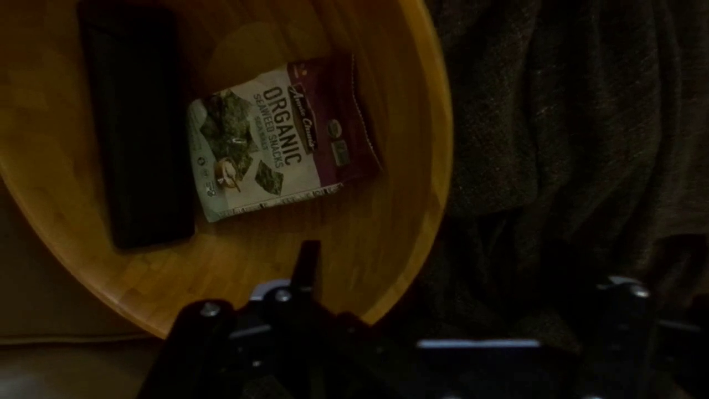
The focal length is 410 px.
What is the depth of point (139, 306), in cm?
26.3
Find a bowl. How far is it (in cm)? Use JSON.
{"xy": [373, 222], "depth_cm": 27.5}
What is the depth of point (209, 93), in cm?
29.5
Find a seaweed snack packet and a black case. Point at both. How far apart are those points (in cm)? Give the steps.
Seaweed snack packet: pixel (281, 144), depth: about 27.9 cm
Black case: pixel (129, 36), depth: about 24.8 cm
Gap in the image plane: about 10.6 cm
Depth gap = 27.9 - 24.8 = 3.1 cm
Distance = sqrt(gap in the image plane^2 + depth gap^2) = sqrt(10.6^2 + 3.1^2) = 11.0 cm
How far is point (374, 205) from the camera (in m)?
0.280
